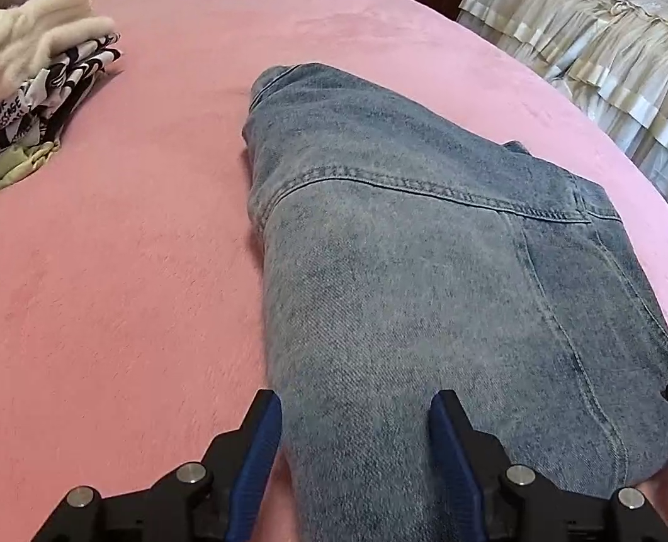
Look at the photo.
<question>How far is the spot at pixel x=240, y=498 from the spot at pixel x=578, y=417 (cm)?</question>
<answer>roughly 14.9 cm</answer>
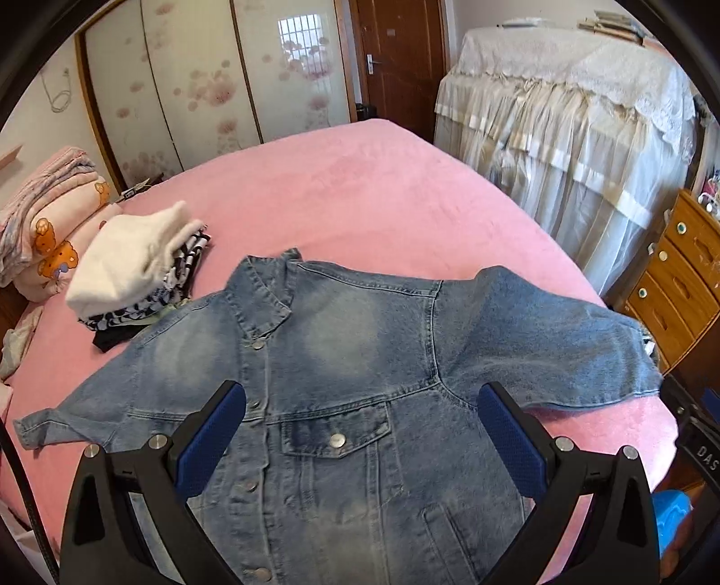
<question>How far is the spot at pixel x=497, y=512 from the spot at pixel x=431, y=132 (cm)?</question>
<answer>roughly 314.3 cm</answer>
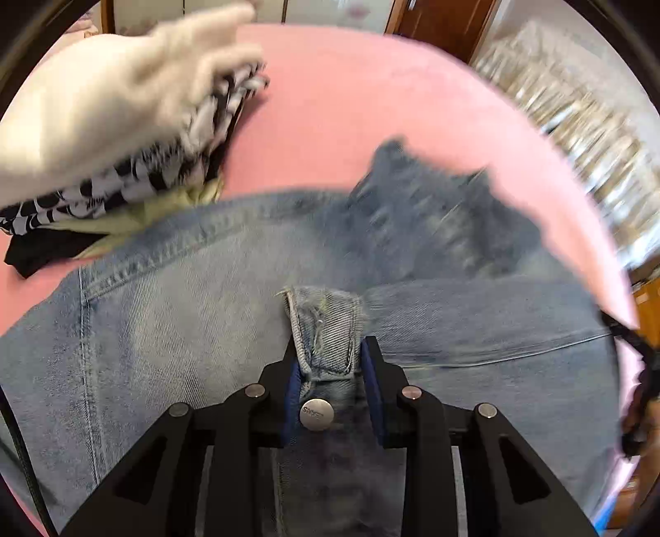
<question>How far is the spot at pixel x=538, y=361 from the spot at pixel x=441, y=363 (cm)?</question>
<answer>roughly 10.8 cm</answer>
